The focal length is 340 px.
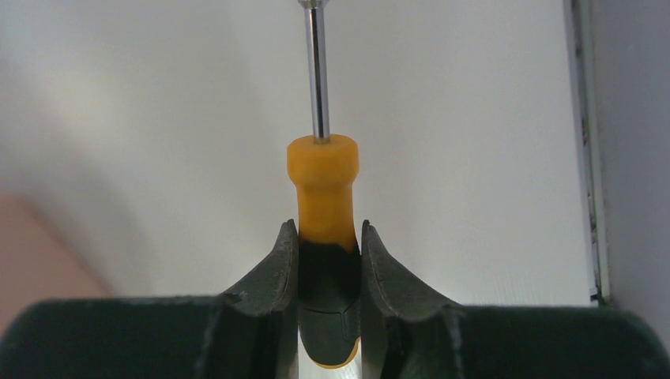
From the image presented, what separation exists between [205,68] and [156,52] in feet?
0.14

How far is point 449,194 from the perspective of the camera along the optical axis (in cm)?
34.7

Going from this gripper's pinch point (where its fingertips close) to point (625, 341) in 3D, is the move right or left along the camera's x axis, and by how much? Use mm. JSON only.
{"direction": "right", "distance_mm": 29}

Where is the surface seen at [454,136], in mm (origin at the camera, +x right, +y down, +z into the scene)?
(112, -51, 327)

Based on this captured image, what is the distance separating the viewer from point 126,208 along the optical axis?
0.33m

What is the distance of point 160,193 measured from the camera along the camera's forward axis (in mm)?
328

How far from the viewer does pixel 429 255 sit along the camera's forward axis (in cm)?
36.7

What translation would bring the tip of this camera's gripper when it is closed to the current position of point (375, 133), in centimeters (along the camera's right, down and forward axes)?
(3.7, -7.0, 17.3)

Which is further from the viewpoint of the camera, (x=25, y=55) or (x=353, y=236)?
(x=25, y=55)

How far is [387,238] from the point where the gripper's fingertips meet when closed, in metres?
0.22

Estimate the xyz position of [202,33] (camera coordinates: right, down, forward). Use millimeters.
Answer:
(-115, -132, 286)

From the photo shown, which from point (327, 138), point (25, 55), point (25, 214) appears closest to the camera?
point (327, 138)

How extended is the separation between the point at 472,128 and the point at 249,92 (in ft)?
0.69

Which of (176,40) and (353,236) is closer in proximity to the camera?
(353,236)

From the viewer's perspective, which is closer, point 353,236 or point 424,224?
point 353,236

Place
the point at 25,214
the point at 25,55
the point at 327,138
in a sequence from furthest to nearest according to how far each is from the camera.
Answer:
the point at 25,214, the point at 25,55, the point at 327,138

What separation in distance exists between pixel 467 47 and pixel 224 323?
1.064 ft

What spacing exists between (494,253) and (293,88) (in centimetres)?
27.3

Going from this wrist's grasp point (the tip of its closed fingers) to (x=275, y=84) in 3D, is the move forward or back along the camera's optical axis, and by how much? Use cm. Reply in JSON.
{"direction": "forward", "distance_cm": 15.3}

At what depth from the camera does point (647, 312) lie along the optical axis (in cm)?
38.3

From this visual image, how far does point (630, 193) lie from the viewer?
1.130 feet

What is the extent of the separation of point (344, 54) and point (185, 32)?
13.6cm

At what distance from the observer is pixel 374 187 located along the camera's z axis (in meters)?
0.34

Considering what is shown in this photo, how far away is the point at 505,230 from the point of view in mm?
363

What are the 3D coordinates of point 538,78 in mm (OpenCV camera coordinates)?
(187, -104, 315)

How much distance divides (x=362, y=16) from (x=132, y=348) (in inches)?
12.12

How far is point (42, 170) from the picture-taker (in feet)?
1.03
